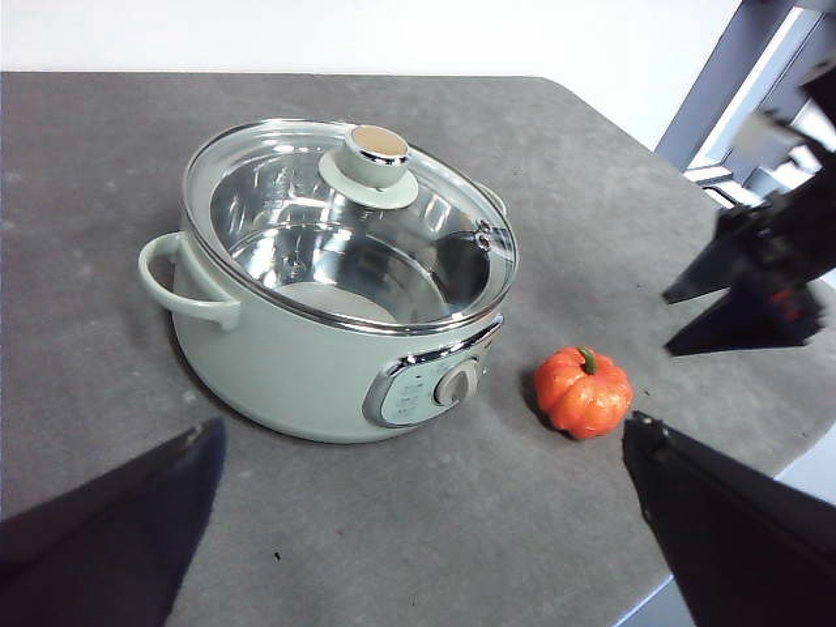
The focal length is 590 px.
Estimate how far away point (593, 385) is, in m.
0.497
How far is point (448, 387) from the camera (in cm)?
40.3
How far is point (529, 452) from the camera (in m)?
0.494
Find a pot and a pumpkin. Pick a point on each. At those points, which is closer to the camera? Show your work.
Pot: at (301, 353), depth ≈ 36.2 cm
Pumpkin: at (583, 391), depth ≈ 49.4 cm
Depths: 36.2 < 49.4
Closer to the camera: pot
